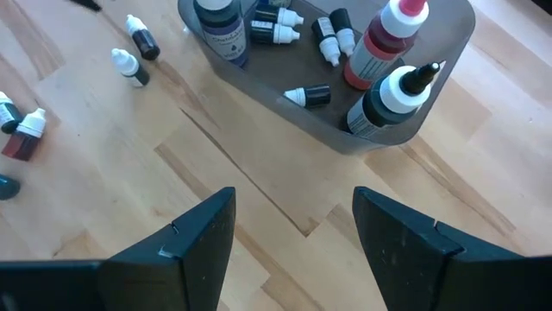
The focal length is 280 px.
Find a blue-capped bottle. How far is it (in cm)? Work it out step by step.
Pixel: (216, 22)
Edge pixels: (204, 35), (244, 28)
Size in pixels = sqrt((244 - 204)**2 + (35 - 28)**2) = 41 px
True size ~ 3.3 cm
Depth = focal length * true size / size in pixels = 280 * 3.3 / 41 = 22.5 cm
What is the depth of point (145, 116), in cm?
27.1
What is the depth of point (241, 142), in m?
0.268
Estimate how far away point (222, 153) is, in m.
0.265
